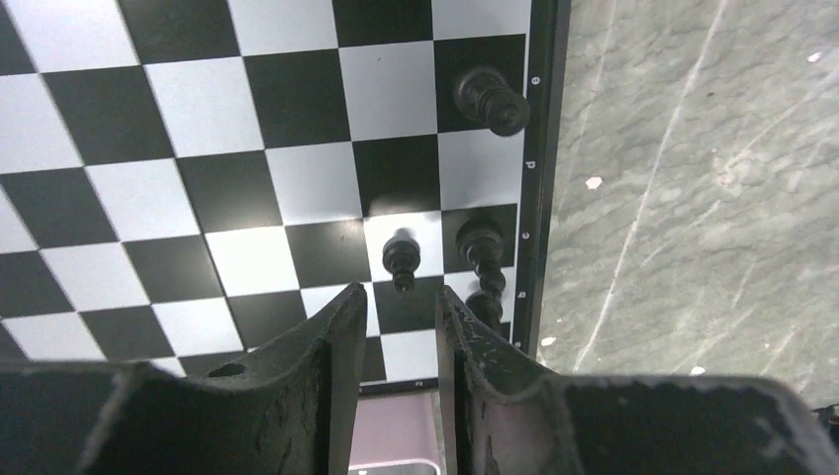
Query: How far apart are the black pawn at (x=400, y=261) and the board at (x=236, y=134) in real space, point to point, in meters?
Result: approximately 0.078 m
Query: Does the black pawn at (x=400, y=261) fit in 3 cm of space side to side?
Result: yes
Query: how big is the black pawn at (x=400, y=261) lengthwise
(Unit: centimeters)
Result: approximately 2.4 cm
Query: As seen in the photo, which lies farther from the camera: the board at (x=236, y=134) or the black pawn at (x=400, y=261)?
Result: the black pawn
